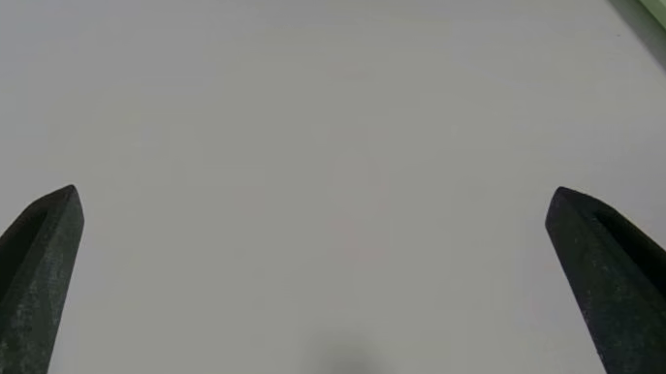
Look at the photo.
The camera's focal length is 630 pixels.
Is pixel (294,166) further away from the camera than pixel (566,60)? Yes or no? -> no
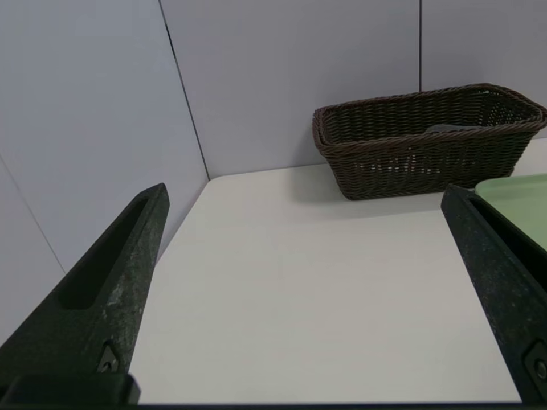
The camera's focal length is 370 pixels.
Is pixel (401,122) further away from the camera than pixel (15,116)? Yes or no? -> yes
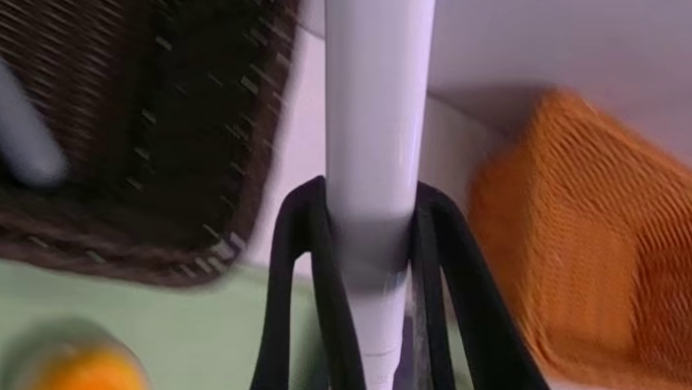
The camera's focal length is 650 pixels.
Is pixel (150,44) further away from the camera than pixel (175,268)? Yes or no? -> yes
